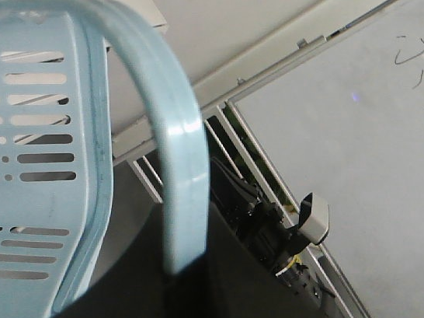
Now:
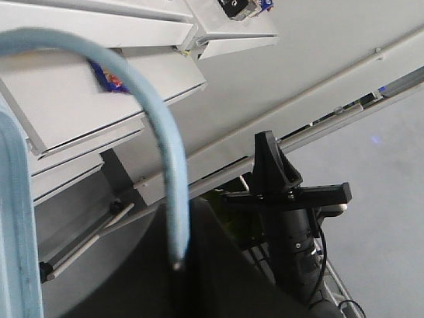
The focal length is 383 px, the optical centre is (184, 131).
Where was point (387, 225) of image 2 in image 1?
[353, 160]
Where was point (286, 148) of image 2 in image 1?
[251, 87]
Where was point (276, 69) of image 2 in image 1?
[242, 9]
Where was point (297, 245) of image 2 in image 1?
moved
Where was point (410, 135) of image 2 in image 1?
[374, 65]
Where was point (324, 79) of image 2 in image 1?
[291, 18]
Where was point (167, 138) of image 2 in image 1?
moved
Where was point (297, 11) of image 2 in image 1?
out of view
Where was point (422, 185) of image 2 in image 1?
[387, 117]
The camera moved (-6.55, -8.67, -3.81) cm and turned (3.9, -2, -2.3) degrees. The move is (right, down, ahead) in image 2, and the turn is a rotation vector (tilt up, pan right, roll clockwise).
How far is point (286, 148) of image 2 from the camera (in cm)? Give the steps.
Same point in image 1: (251, 87)
Lens distortion: small
Without the rotation = (251, 87) rotated by (-3.9, 2, 2.3) degrees = (266, 116)
Disparity in y = 116 - 148 = -32 px
Pixels from centre = 116 - 131 = -15 px
Depth = (focal length · move down - pixels from centre · move ahead) / disparity = (383 · (-8.67) - (-15) · (-3.81)) / (-32) = (-3320.61 - 57.15) / (-32) = -3377.76 / (-32) = 105.6 cm
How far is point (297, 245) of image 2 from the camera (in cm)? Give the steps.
Same point in image 1: it moved, so can't triangulate
Depth ≈ 43.9 cm
